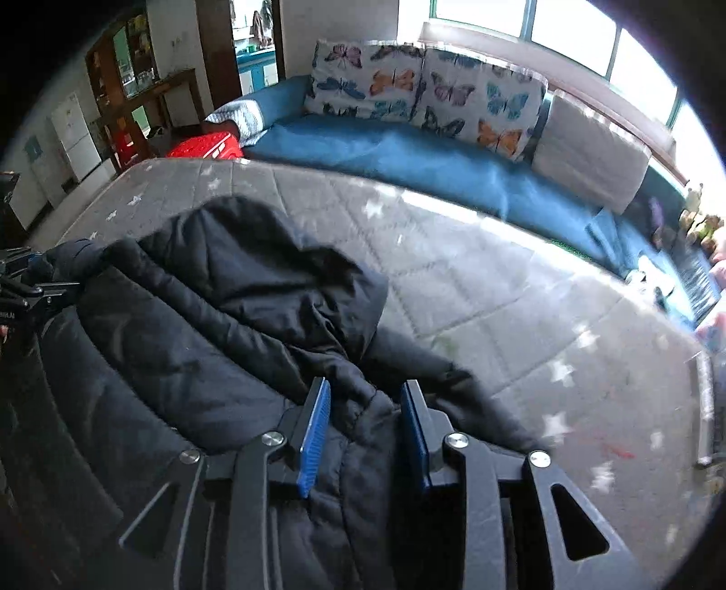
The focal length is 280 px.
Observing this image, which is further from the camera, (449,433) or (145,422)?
(145,422)

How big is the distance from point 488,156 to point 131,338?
4.936ft

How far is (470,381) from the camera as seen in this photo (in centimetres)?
13.4

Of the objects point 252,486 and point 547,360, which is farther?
point 547,360

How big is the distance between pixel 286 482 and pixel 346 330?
100 millimetres

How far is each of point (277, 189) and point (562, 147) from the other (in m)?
1.517

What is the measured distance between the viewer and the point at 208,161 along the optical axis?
365 millimetres

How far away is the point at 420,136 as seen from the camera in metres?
1.188

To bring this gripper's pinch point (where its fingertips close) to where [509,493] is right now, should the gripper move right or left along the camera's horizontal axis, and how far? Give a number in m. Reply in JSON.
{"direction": "right", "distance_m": 0.041}

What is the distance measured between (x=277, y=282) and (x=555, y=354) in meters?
0.226

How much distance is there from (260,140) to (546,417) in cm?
153.4

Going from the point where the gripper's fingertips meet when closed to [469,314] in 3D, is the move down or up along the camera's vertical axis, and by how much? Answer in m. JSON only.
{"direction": "up", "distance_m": 0.036}

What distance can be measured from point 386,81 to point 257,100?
2.399 ft

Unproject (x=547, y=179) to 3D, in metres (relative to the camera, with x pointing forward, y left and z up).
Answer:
(1.071, -0.949, 0.694)

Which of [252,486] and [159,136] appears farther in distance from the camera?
[159,136]

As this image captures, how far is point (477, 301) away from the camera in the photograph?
0.217 metres

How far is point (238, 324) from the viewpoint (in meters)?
0.157

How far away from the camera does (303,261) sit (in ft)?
0.595

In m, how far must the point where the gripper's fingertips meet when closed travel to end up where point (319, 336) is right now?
0.042

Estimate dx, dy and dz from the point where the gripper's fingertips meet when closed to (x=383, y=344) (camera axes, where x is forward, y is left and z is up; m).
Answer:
(0.024, -0.010, 0.020)

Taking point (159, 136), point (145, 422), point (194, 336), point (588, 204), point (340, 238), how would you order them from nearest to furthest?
point (145, 422) → point (194, 336) → point (340, 238) → point (588, 204) → point (159, 136)

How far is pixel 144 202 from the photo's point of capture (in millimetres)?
311

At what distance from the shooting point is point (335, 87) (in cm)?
126.3

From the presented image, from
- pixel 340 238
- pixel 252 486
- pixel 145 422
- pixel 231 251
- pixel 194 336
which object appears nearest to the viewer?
pixel 252 486

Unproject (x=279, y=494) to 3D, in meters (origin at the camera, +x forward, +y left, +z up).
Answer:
(0.061, 0.023, -0.049)

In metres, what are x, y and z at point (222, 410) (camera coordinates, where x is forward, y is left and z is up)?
(0.122, 0.072, -0.049)

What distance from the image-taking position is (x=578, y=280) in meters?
0.236
